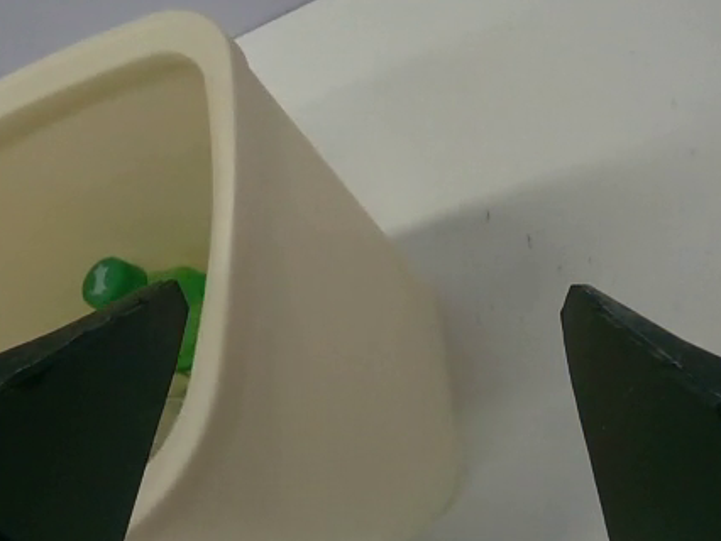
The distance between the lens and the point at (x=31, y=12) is 616 mm.
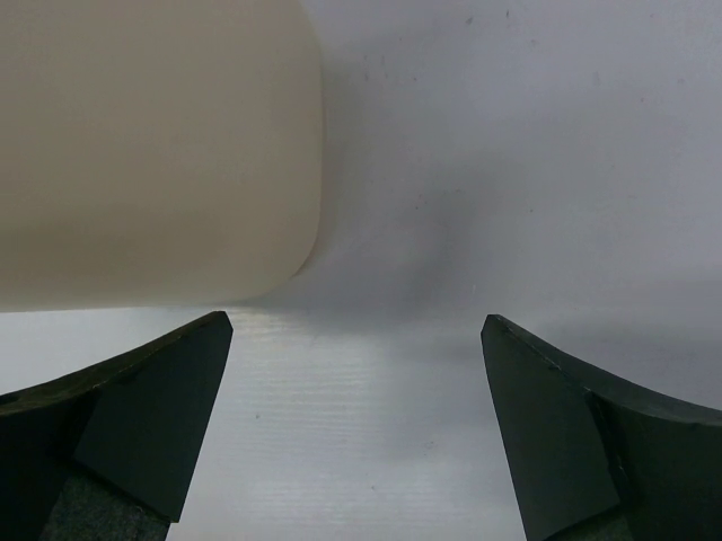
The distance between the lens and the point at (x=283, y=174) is 205 mm.
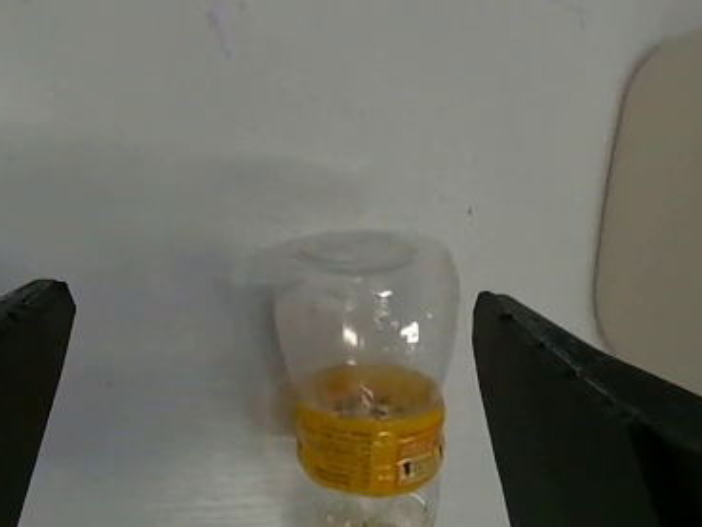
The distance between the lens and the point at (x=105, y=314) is 253 mm.
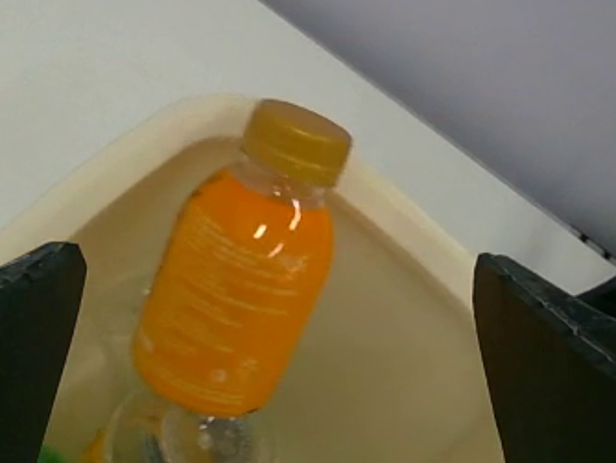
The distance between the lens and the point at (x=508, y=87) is 684 mm.
